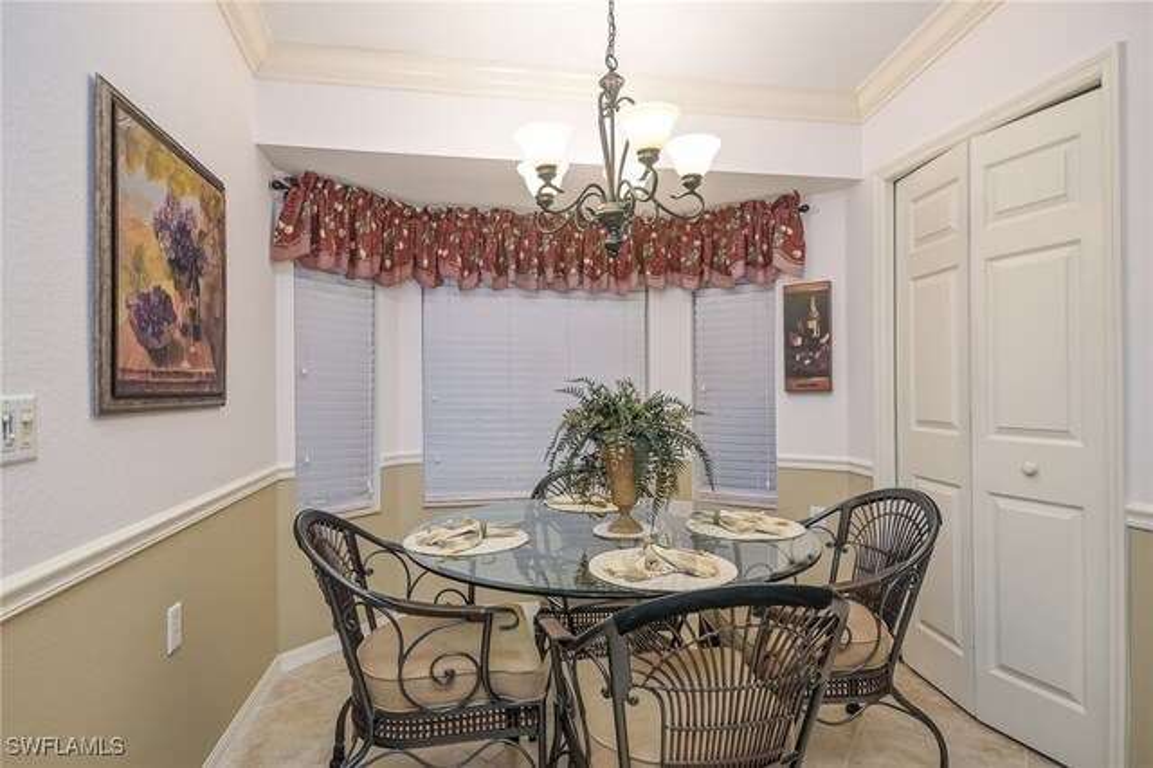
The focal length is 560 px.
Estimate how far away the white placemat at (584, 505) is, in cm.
236.1
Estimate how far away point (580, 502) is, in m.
2.40
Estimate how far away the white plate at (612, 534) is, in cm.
196.7
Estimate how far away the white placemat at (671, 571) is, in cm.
147.5
